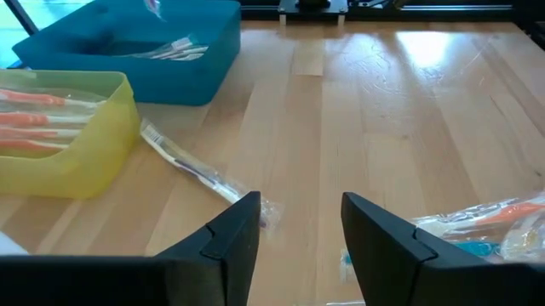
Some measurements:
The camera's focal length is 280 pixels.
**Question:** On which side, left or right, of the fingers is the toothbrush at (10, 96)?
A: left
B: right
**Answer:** A: left

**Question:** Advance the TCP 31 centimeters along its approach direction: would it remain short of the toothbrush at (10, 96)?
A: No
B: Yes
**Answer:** A: No

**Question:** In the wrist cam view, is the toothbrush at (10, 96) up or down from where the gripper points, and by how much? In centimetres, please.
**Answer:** Up by 1.7 centimeters.

